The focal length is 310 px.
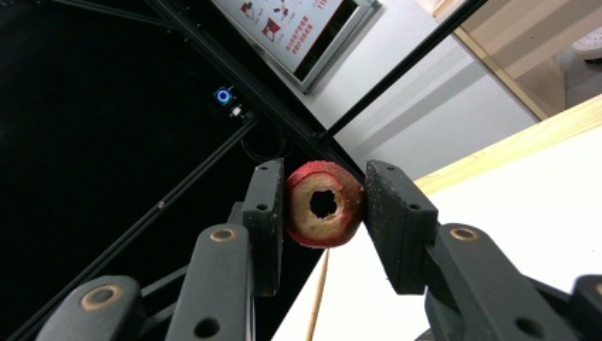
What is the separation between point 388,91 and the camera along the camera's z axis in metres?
1.550

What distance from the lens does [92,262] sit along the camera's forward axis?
3.411ft

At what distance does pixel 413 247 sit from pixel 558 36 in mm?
1513

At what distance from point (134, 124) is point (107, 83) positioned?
0.199m

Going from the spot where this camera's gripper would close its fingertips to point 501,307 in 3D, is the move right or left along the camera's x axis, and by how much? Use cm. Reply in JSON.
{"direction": "right", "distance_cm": 2.2}

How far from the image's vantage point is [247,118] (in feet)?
5.193

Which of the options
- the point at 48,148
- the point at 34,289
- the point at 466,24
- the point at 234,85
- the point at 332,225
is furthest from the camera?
the point at 234,85

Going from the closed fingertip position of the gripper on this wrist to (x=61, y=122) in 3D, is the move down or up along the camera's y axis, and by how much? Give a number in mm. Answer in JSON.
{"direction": "up", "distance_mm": 184}

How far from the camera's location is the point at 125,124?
4.146ft

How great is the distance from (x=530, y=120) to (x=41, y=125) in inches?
76.07

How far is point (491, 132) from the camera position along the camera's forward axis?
1.407m

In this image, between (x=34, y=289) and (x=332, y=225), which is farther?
(x=34, y=289)

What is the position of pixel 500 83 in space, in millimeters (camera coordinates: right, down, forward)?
(845, -367, 1292)

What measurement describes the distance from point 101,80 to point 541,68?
1.947 m

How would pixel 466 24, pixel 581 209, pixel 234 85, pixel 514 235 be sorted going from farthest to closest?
pixel 234 85
pixel 466 24
pixel 514 235
pixel 581 209

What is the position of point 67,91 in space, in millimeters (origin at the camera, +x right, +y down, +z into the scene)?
(-901, -303, 1183)

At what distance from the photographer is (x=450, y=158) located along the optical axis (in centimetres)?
157.3

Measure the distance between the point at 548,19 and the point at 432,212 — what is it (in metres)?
1.491

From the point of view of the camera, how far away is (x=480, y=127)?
4.649 ft

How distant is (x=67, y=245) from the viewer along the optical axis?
41.67 inches

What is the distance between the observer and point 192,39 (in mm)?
1403

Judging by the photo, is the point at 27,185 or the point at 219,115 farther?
the point at 219,115

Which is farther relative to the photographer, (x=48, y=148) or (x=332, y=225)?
(x=48, y=148)

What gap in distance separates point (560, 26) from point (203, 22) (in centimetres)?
149.8

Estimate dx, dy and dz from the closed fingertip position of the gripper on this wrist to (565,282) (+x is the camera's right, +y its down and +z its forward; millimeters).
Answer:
(169, 68, 92)

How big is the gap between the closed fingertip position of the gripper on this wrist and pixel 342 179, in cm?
1.9

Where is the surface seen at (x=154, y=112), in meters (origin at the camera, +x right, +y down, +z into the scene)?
(-0.637, -0.249, 1.339)
